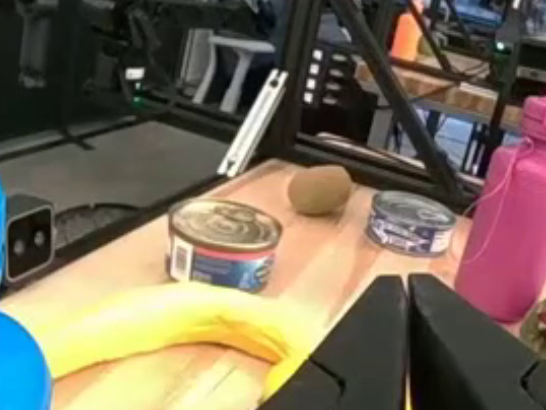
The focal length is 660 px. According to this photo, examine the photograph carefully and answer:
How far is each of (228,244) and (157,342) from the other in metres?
0.10

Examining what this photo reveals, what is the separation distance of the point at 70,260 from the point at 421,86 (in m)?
1.40

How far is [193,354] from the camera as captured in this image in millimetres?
413

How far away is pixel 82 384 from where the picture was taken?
37.2 centimetres

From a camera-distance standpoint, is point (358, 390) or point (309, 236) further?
point (309, 236)

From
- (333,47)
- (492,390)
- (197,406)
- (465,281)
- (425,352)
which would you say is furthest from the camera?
(333,47)

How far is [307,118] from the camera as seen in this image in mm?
867

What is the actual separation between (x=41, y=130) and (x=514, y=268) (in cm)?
289.7

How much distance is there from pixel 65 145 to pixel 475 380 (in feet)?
10.57

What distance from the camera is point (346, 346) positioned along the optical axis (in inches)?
3.04

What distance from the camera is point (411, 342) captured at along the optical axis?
0.09 metres

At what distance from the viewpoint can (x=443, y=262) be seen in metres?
0.61

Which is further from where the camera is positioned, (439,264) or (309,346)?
(439,264)

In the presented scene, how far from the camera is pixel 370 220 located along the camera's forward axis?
0.64m

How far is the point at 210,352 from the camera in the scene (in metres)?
0.42

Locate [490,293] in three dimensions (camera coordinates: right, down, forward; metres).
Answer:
(0.176, 0.072, 0.518)

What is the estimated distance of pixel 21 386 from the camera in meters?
0.17

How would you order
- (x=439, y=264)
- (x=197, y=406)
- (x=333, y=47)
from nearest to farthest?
(x=197, y=406) < (x=439, y=264) < (x=333, y=47)

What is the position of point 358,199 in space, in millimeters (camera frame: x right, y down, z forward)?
(97, -6, 736)

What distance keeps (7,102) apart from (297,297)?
265.3 cm

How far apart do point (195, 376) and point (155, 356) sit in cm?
3.0

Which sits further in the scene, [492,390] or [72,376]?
[72,376]

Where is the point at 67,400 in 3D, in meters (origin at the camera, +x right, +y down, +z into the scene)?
(-0.105, 0.102, 0.358)
